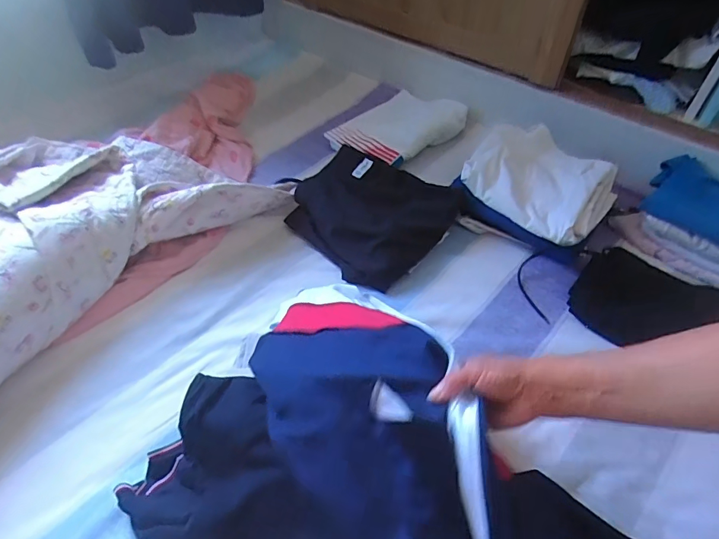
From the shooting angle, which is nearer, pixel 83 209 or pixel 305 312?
pixel 305 312

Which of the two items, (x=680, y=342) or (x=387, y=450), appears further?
(x=387, y=450)

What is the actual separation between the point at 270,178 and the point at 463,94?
461 millimetres

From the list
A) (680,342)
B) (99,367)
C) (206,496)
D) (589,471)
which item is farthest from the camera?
(99,367)

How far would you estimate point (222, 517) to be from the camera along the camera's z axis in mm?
483

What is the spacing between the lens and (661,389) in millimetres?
365

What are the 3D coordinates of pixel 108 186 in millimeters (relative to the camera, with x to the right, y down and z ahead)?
(-427, -142, 748)

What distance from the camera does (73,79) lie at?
972mm

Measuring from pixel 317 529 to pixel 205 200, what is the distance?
53.6 cm

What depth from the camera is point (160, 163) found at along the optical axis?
852 millimetres

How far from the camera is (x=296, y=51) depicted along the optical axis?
1242mm

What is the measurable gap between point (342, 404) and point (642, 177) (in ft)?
2.597

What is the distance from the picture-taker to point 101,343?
67.7cm

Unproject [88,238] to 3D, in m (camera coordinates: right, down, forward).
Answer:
(-0.413, -0.047, 0.672)

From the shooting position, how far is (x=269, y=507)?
47.9 cm

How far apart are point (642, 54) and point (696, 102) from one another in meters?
0.130

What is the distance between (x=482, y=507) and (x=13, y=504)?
1.810 feet

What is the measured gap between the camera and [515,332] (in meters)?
0.694

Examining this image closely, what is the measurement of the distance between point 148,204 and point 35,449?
0.383m

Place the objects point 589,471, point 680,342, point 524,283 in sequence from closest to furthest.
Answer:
1. point 680,342
2. point 589,471
3. point 524,283

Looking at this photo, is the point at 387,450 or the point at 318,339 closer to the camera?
the point at 387,450

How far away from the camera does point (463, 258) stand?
79.4cm

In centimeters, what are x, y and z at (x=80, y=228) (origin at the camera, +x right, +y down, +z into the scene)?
(-42.2, -6.2, 66.7)
